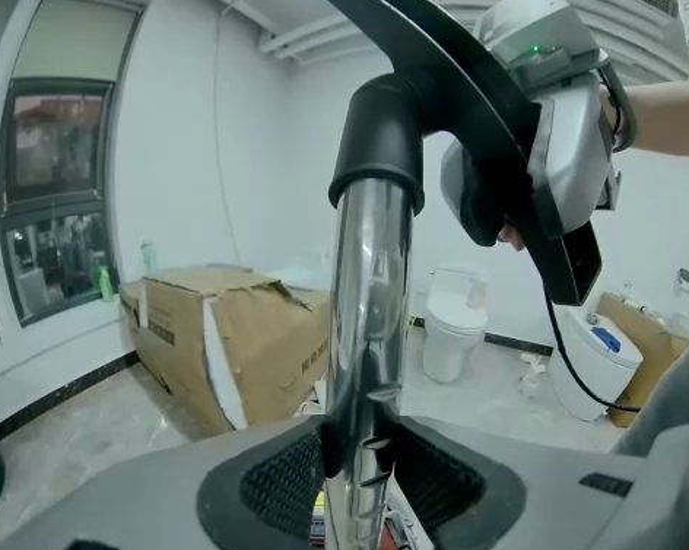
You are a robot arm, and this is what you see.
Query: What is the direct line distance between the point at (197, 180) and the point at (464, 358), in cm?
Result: Approx. 213 cm
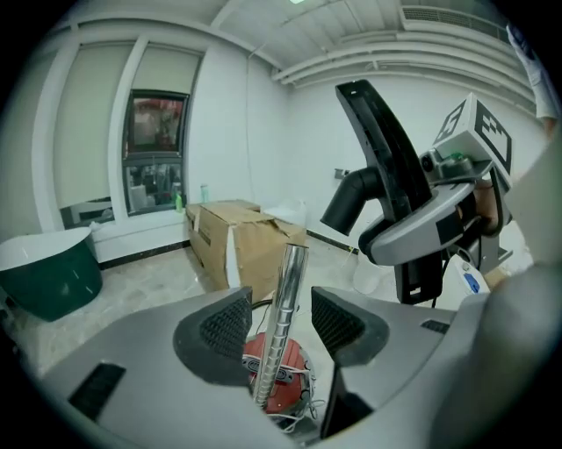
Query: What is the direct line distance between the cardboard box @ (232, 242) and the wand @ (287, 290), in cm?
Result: Approx. 58 cm
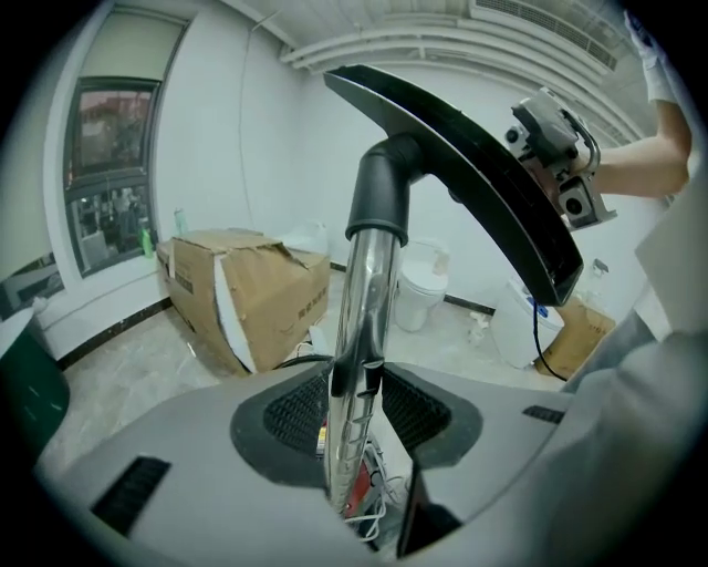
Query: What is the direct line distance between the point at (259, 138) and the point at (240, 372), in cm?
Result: Approx. 200 cm
